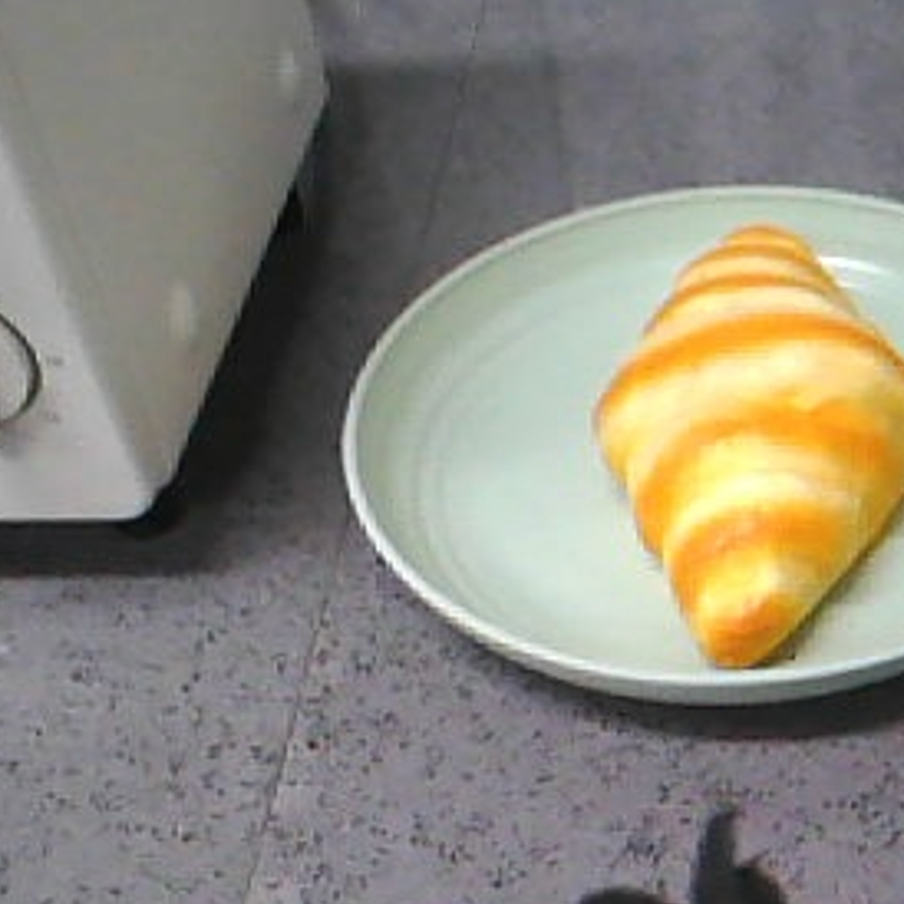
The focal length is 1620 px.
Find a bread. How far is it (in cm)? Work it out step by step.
Location: (763, 420)
Edge pixels: (640, 535), (879, 332)
Span in the image = √((879 - 640)² + (535 - 332)²) = 314 px
Actual span ≈ 7.5 cm
Distance = focal length × actual span / span in the image = 1620 × 7.5 / 314 = 38.7 cm
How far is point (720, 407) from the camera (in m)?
0.38
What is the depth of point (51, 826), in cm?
36.3
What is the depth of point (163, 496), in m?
0.42
